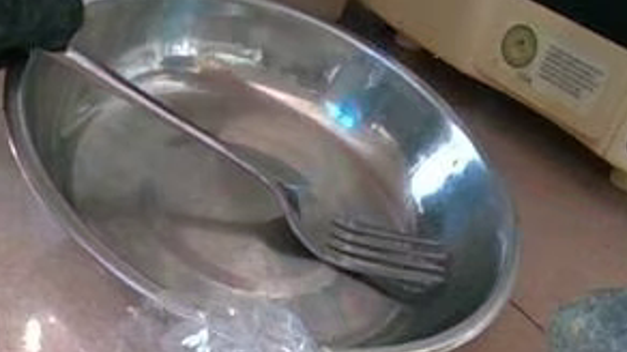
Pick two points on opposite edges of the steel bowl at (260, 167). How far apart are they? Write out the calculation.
True span ≈ 16.4 cm
Edge pixels: (7, 89), (515, 247)
Span in the image = √((515 - 7)² + (247 - 89)²) = 532 px
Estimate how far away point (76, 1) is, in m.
0.256
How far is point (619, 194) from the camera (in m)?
0.404
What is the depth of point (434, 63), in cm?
47.3
